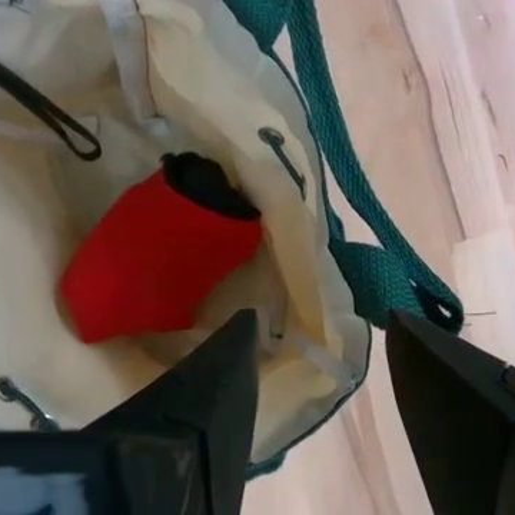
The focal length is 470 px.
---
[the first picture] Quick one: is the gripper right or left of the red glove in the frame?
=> right
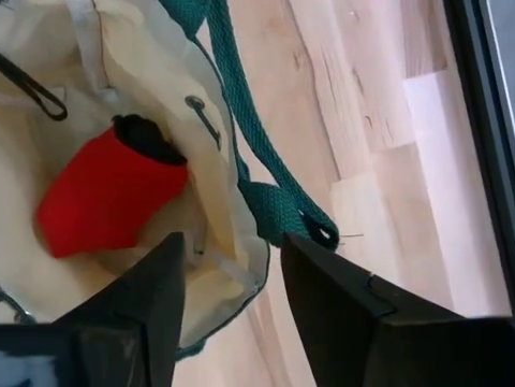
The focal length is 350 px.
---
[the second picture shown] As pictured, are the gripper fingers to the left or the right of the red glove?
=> right
